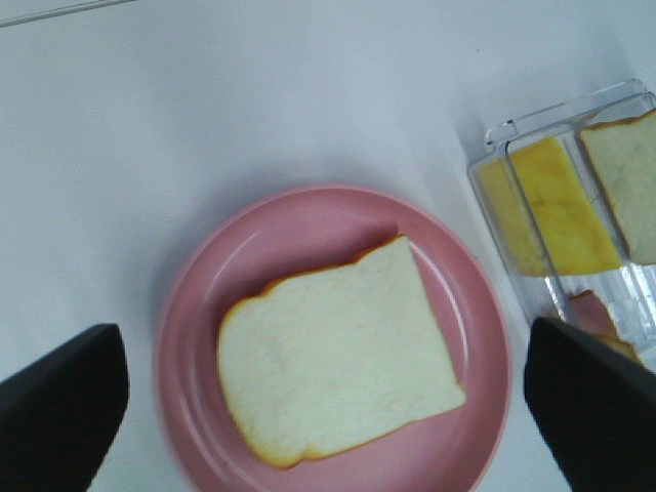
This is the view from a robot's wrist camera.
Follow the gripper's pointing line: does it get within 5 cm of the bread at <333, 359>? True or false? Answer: False
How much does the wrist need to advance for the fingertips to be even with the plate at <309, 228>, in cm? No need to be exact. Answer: That'd be 19 cm.
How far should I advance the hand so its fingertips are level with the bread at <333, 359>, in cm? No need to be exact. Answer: Roughly 14 cm.
